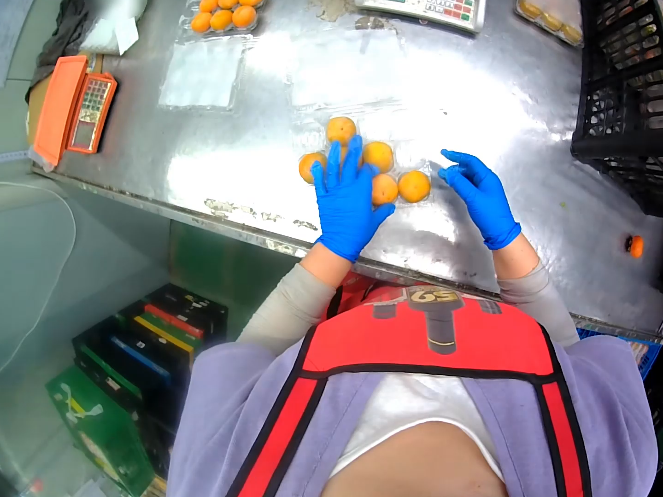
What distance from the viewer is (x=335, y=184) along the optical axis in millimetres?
393

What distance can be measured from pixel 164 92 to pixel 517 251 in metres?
0.721

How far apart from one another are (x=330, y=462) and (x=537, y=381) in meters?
0.170

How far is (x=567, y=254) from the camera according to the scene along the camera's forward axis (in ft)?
1.371

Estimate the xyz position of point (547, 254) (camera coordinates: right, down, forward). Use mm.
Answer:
(415, 12, 430)

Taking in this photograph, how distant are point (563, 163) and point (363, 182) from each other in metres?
0.408

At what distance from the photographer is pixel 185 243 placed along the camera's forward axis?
138.5 cm

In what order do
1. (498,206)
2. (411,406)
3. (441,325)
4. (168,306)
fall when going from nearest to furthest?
(411,406)
(441,325)
(498,206)
(168,306)

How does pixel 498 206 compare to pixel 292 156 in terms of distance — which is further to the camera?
pixel 292 156

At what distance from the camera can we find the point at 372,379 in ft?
0.649

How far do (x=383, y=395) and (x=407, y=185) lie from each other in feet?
1.062

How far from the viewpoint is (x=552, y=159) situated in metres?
0.396

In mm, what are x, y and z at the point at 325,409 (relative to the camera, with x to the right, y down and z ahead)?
(-5, 117, 182)

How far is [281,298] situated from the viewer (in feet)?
1.240

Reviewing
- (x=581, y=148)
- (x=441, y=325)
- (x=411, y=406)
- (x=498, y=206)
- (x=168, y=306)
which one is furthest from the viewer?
(x=168, y=306)

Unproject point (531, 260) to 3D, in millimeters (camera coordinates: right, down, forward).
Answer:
(258, 16, 301)

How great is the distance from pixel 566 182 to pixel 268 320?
0.583 meters

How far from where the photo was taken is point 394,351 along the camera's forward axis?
213 mm

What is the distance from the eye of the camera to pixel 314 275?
0.374m

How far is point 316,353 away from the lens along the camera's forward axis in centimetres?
22.5

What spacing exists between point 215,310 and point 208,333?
18.2cm

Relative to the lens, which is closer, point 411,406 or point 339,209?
point 411,406

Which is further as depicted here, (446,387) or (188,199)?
(188,199)
